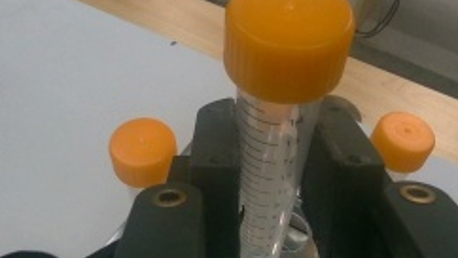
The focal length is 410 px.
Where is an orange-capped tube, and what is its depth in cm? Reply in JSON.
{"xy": [404, 137], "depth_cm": 14.4}
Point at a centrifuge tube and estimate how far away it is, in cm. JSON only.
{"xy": [288, 14], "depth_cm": 5.7}
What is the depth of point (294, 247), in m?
0.171
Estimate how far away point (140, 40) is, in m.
0.370
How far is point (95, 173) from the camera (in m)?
0.275
